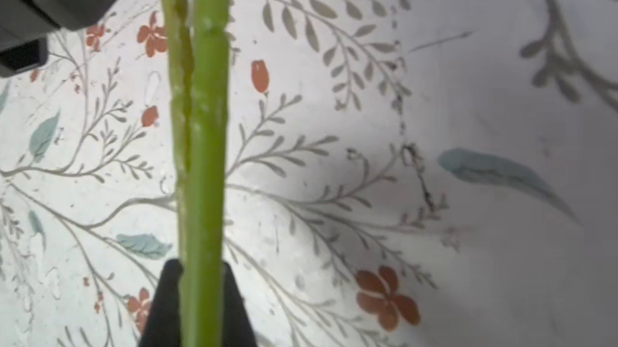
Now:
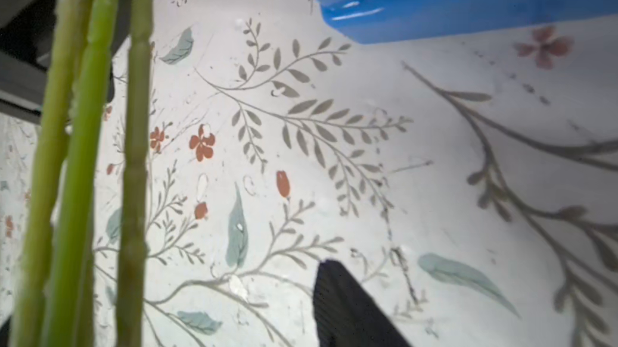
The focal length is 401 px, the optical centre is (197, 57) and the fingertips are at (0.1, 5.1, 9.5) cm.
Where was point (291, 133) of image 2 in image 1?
[274, 11]
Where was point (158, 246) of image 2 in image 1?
[94, 162]
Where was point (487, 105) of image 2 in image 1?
out of view
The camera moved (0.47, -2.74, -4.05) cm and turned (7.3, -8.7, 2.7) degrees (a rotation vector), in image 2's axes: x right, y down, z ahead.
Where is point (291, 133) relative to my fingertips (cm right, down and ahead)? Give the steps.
Same point in image 1: (274, 11)
Lens distortion: small, but non-square pixels can throw off triangulation
Depth by eye ≈ 16.0 cm
Right of the camera ≈ 3.7 cm
Down from the camera ≈ 2.8 cm
From the fingertips = (right, down, depth) - fingertips = (3.7, 2.8, 16.0) - (0.1, 5.1, 9.5) = (3.6, -2.3, 6.5) cm
Would the fingertips close on that exact spot? no
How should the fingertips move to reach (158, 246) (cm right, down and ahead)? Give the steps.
Same point in image 1: (94, 162)
Lens distortion: small, but non-square pixels can throw off triangulation
Depth by eye ≈ 21.0 cm
Right of the camera ≈ -2.1 cm
Down from the camera ≈ 9.3 cm
From the fingertips = (right, down, depth) - fingertips = (-2.1, 9.3, 21.0) - (0.1, 5.1, 9.5) = (-2.2, 4.2, 11.5) cm
Would the fingertips close on that exact spot? no
